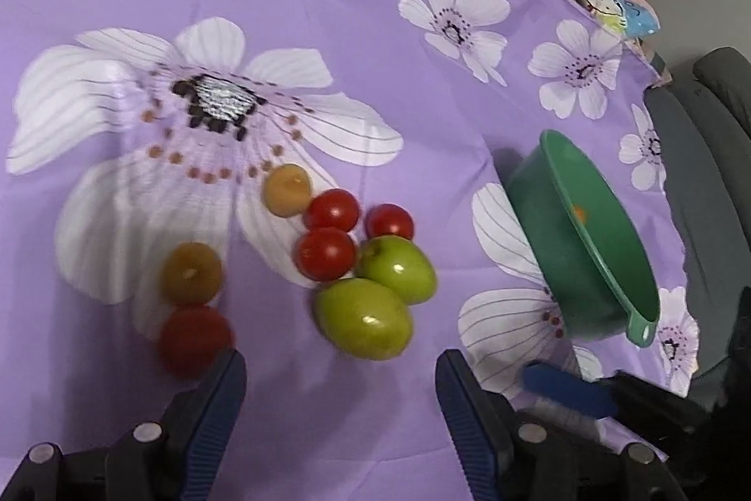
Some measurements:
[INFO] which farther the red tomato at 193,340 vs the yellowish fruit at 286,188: the yellowish fruit
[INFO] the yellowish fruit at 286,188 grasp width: 0.027 m
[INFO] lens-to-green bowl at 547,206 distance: 0.257 m
